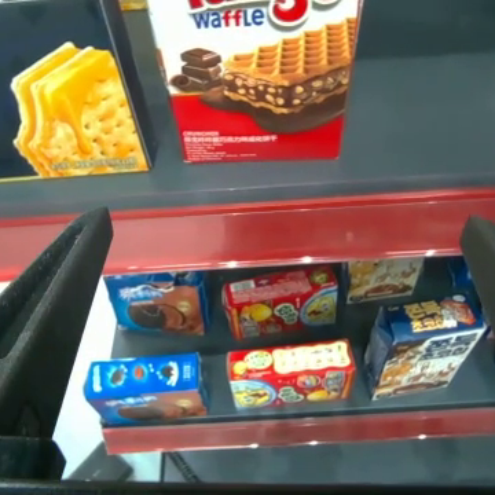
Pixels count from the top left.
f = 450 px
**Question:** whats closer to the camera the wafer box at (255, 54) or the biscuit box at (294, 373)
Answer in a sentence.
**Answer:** Between the wafer box at (255, 54) and the biscuit box at (294, 373), the one that comes first in depth is the wafer box.

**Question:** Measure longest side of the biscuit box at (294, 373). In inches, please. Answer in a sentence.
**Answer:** Taking its longest dimension, the biscuit box at (294, 373) measures about 5 inches.

